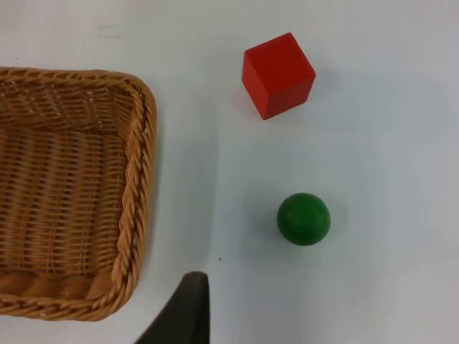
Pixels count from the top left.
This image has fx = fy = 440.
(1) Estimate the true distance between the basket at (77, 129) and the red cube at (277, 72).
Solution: 18.8 centimeters
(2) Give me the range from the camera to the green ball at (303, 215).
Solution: 34.9 centimeters
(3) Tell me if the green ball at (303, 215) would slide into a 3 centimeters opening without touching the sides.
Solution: no
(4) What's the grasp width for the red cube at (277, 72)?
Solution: 6.3 centimeters
